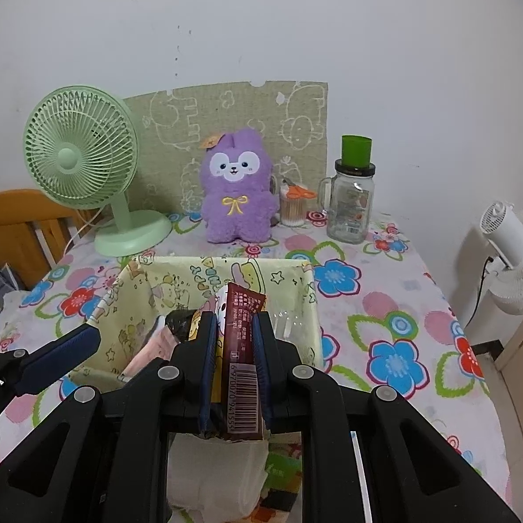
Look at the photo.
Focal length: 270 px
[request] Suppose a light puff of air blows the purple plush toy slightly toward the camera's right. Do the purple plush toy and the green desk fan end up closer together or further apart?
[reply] Further apart.
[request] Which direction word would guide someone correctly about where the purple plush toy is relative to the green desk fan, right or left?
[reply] Right.
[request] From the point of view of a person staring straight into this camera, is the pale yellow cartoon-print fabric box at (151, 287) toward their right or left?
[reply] Right.
